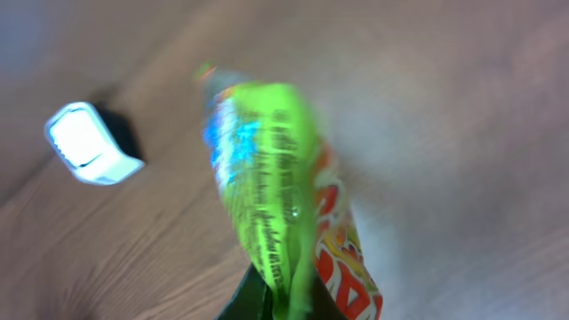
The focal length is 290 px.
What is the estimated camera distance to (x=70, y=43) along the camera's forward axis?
43.3 centimetres

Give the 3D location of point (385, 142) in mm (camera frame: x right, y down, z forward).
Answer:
(131, -20, 364)

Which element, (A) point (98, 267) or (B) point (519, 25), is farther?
(A) point (98, 267)

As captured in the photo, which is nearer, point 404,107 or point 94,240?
point 404,107

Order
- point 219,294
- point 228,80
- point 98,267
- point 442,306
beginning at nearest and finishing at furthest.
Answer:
point 442,306 → point 219,294 → point 228,80 → point 98,267

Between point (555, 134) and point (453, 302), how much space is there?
0.692 feet

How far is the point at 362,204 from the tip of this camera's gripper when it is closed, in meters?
0.291

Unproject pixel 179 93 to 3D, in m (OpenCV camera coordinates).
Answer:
(-0.176, -0.111, 0.494)

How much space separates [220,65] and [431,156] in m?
0.341

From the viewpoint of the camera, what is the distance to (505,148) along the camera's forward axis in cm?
31.7

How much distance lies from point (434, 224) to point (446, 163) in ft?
0.241

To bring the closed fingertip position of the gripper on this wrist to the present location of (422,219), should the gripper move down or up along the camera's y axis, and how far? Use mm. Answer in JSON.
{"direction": "down", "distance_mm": 37}

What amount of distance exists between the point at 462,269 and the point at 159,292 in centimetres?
43.7

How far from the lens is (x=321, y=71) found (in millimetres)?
405

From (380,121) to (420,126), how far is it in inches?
1.87

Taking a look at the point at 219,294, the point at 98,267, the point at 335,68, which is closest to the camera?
the point at 335,68

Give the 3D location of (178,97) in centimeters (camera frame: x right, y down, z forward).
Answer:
(-17.8, -10.5, 49.4)

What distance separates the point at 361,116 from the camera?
0.378 metres

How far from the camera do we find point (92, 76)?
0.499 meters

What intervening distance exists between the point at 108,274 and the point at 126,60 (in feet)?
1.251

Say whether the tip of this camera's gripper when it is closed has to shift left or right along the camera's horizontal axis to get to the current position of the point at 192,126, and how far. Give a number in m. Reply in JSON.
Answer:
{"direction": "left", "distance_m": 0.147}

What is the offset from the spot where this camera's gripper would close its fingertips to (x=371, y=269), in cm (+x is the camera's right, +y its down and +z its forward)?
(11.0, 10.2, 25.9)

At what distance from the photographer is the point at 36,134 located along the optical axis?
1.781 feet

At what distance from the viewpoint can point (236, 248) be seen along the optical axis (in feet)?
1.393

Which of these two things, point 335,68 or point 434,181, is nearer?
point 434,181

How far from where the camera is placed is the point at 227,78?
46.1 centimetres

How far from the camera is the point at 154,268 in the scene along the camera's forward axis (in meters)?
0.475
